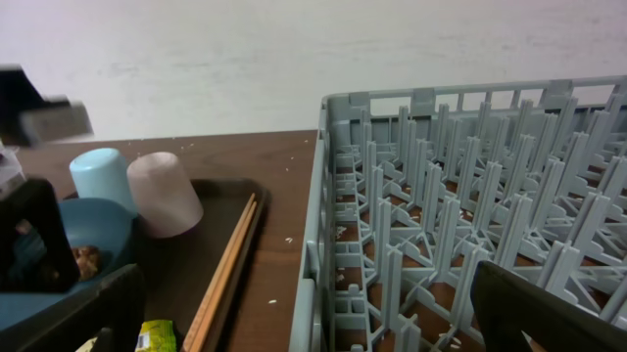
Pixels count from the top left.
**Question:** Work out whether pixel 107,222 or pixel 17,250 is the more distant one. Reply in plain English.
**Answer:** pixel 107,222

**Question:** What's the camera's distance to pixel 569,290? In mm, please. Reply in plain English.
**Answer:** Approximately 255mm.

**Question:** Does pixel 385,31 or pixel 207,320 sit farther from the camera? Reply in plain English.
**Answer:** Pixel 385,31 is the farther one.

**Question:** Distance of pixel 235,334 from the lens? In mm, please. Reply in plain English.
**Answer:** Maybe 261mm.

**Question:** How far back from the lens is pixel 158,79? In mm, please. Reply in plain English.
**Answer:** Roughly 586mm from the viewpoint.

**Question:** Let me check the distance from pixel 385,31 to pixel 569,290. In mm, please. Reply in plain English.
**Answer:** Estimated: 428mm.

**Question:** How far would I have to move to get from pixel 207,320 to pixel 17,250 in a straight line? In mm, please. Reply in plain English.
**Answer:** Just about 145mm.

